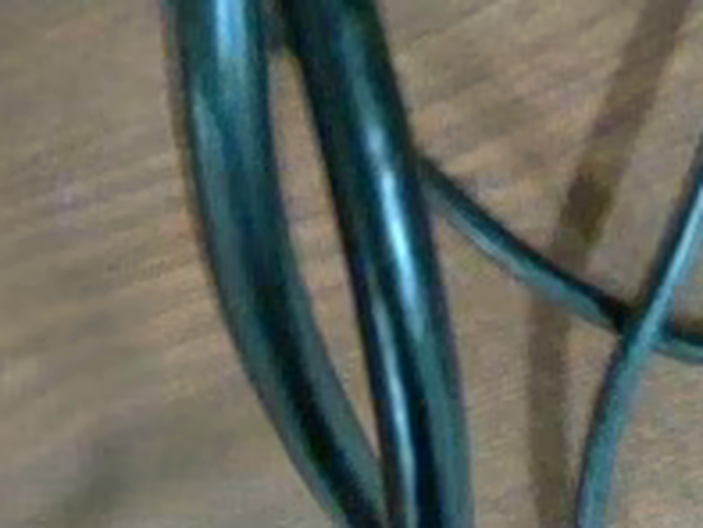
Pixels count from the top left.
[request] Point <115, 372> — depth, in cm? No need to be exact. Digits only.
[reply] 23
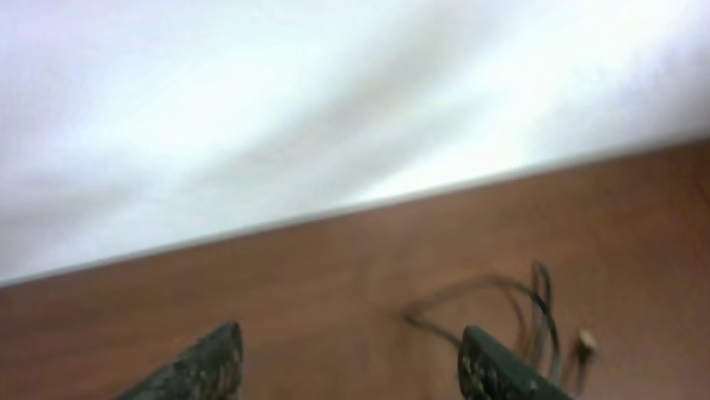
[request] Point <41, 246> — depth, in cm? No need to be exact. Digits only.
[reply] 44
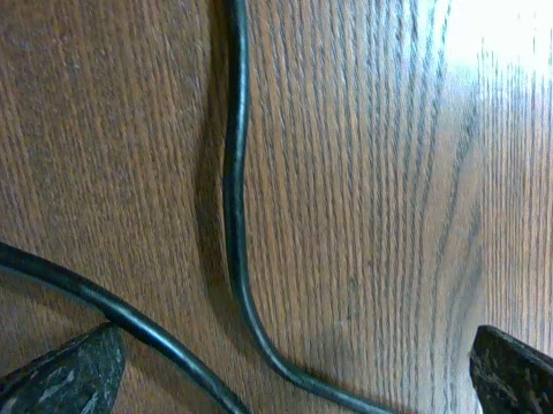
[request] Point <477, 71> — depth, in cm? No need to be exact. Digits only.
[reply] 12
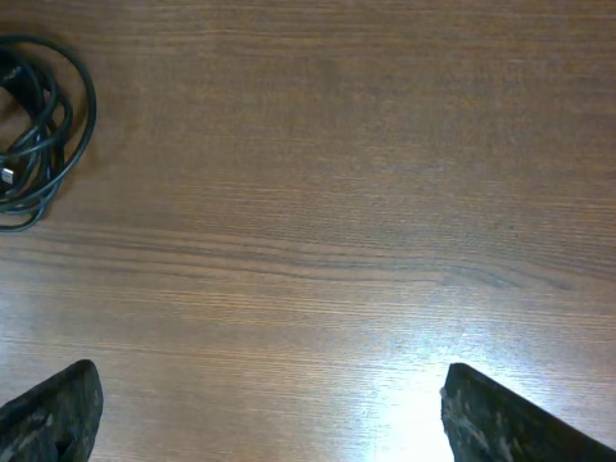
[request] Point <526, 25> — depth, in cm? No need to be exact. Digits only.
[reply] 31
